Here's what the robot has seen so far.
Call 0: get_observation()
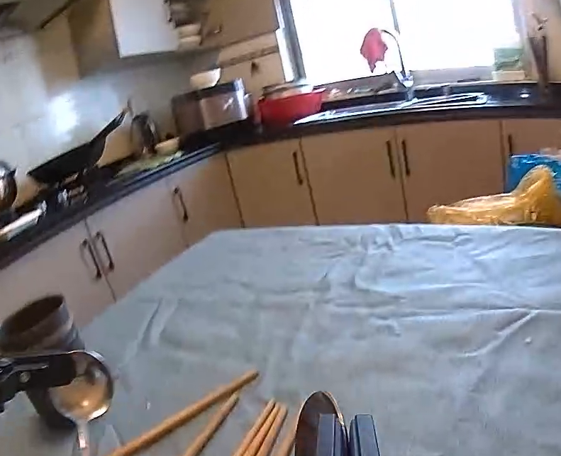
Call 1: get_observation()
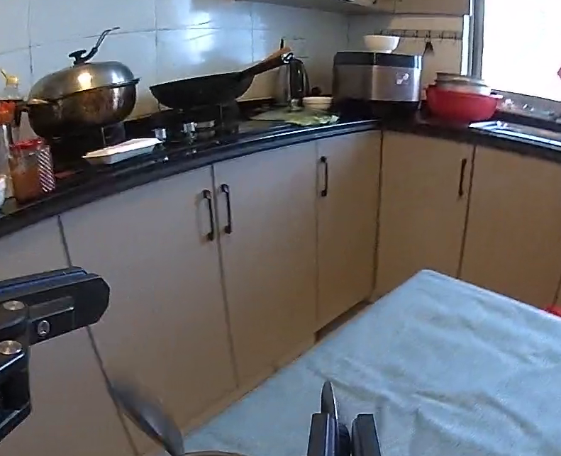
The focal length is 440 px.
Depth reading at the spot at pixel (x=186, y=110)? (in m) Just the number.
1.26
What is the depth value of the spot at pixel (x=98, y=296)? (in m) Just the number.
0.16
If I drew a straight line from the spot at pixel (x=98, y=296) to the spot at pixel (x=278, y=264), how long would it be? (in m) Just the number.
1.15
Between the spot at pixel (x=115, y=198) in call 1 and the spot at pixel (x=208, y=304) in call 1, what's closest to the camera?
spot at pixel (x=115, y=198) in call 1
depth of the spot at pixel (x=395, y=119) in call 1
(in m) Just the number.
1.52
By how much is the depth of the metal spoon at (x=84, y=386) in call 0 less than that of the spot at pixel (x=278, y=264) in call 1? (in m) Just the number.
1.07
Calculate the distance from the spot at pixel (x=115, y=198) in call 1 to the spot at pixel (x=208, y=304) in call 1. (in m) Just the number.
0.41
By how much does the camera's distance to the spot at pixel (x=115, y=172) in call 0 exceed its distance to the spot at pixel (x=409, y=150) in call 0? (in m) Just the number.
0.25
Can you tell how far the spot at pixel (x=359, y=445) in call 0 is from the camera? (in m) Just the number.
0.10
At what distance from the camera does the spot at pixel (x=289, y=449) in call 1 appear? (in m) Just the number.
0.27
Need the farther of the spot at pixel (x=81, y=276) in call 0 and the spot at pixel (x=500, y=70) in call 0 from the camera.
spot at pixel (x=500, y=70) in call 0
